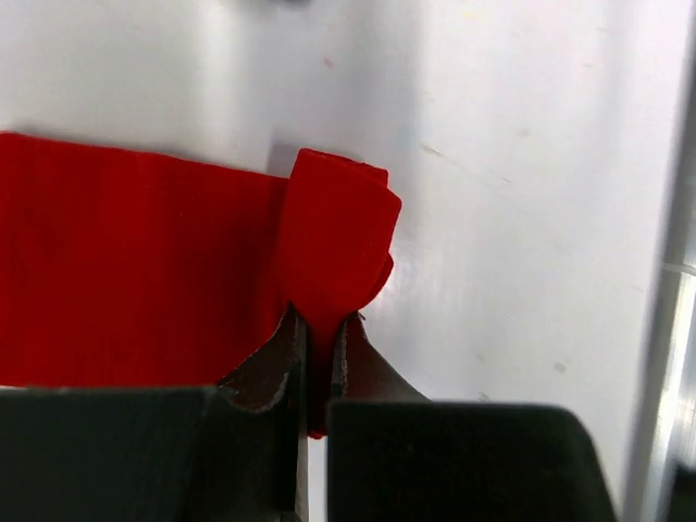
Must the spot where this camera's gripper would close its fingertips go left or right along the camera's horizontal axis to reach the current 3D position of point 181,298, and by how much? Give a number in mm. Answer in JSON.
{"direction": "left", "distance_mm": 50}

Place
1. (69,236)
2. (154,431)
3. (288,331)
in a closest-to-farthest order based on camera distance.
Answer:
(154,431), (288,331), (69,236)

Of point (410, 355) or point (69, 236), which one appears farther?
point (410, 355)

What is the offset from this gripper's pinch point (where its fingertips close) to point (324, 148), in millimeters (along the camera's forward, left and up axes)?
(3, 2, 59)

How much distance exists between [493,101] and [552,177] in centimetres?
4.1

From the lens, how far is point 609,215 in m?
0.18

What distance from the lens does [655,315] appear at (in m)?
0.20

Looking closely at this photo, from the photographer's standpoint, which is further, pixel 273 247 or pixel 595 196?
pixel 595 196

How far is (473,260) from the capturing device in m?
0.17

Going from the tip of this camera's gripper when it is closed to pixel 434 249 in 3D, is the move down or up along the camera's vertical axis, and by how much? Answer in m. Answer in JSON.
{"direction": "up", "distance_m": 0.023}

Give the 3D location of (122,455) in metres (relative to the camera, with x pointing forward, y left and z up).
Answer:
(0.030, 0.016, -0.014)

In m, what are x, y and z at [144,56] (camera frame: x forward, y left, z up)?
(0.135, 0.065, 0.066)

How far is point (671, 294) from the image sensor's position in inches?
7.83

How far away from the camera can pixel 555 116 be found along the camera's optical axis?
17.1 cm

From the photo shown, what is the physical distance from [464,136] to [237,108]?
0.09 m

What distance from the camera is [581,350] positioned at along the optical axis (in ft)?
0.63

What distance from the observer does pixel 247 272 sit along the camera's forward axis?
147 millimetres

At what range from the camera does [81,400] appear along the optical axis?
0.108ft

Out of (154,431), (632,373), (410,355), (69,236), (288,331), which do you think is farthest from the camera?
(632,373)

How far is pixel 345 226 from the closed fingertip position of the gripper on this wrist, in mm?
36

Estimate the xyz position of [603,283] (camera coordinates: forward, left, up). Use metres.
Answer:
(0.189, -0.115, -0.009)

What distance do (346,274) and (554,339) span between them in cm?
11.5

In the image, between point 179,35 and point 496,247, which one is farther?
point 496,247

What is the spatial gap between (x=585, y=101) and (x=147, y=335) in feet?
0.63

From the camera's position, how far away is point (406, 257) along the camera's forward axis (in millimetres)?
166

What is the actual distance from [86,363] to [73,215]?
4.8 centimetres

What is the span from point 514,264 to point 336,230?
0.09 metres
